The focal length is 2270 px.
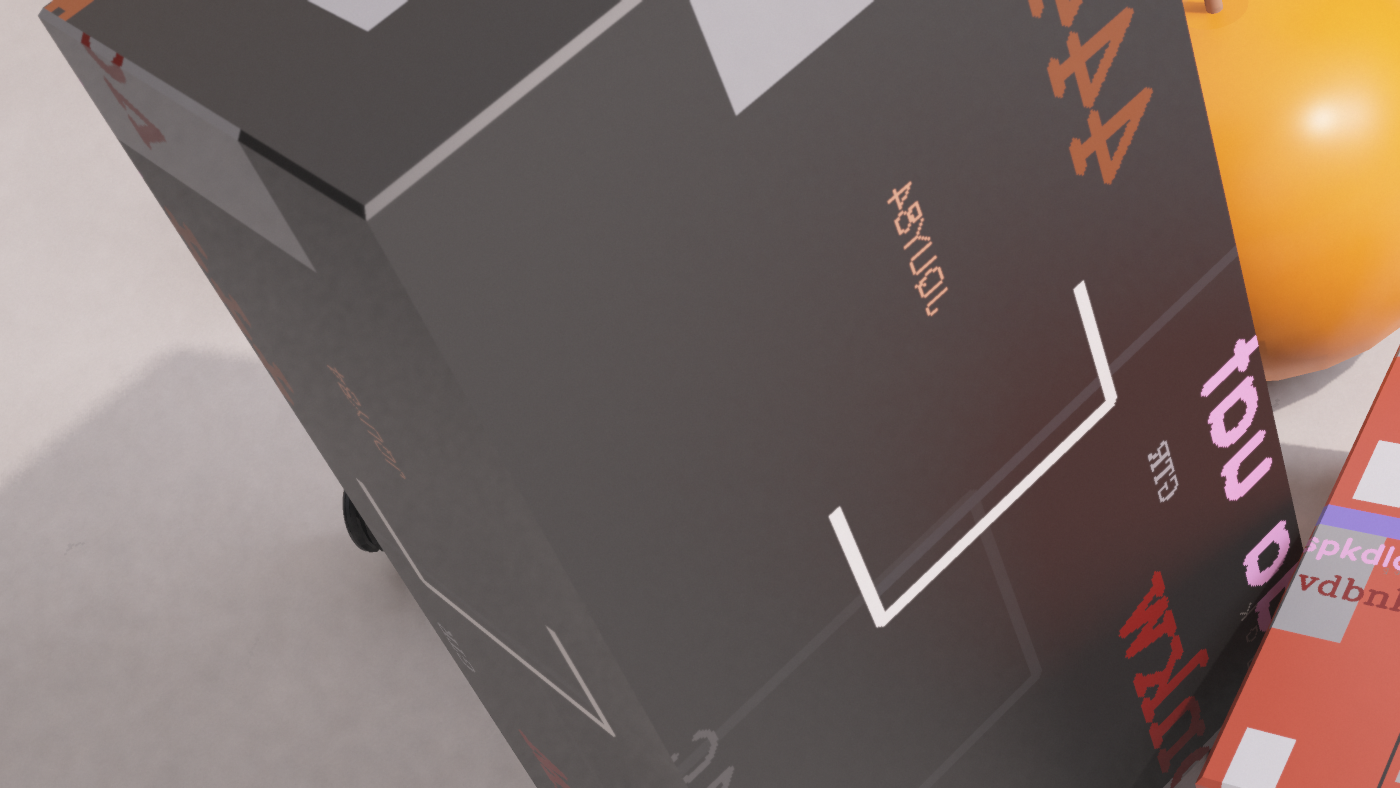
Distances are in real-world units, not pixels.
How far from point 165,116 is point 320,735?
0.18 metres

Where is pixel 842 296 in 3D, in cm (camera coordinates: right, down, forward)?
(1.5, -1.0, 23.5)

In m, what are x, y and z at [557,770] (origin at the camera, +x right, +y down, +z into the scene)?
(-0.019, 0.051, 0.310)

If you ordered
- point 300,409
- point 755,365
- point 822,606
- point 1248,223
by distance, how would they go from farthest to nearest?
point 1248,223 → point 300,409 → point 822,606 → point 755,365

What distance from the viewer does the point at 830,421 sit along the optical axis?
0.24 m

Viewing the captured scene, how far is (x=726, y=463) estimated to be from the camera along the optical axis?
0.23m

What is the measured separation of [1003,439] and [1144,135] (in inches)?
1.50

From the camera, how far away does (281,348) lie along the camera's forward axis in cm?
25.9

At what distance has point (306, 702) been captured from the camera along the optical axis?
1.268 feet

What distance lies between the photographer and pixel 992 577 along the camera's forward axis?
27.2 centimetres

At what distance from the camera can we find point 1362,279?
0.33 metres

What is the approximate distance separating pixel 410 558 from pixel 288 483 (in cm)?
14.7

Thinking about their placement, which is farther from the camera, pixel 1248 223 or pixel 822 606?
pixel 1248 223

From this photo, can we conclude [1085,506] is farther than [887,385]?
Yes

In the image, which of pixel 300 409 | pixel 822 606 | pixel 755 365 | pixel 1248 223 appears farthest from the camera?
pixel 1248 223

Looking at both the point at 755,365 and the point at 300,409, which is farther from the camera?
the point at 300,409

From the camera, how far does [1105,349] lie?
0.880 ft

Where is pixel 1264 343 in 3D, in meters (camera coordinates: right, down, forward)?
(0.084, -0.007, 0.337)

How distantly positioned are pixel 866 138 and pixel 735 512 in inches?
1.63

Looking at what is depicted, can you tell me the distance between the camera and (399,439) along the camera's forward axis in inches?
9.56

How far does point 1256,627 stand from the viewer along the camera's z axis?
1.038 ft

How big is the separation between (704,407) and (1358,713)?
0.354 feet

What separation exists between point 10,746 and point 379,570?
72 mm
